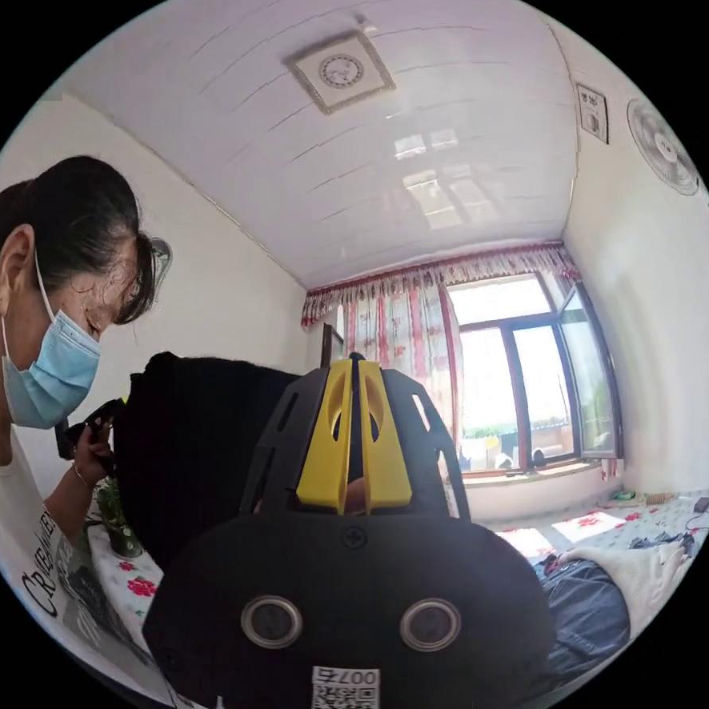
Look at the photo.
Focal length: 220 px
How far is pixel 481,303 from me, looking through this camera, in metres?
I'd say 2.22 m.
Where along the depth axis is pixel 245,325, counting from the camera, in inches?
Roughly 80 in.
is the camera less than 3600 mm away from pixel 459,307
yes
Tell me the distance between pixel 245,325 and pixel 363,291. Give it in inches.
Around 56 in, point to point.
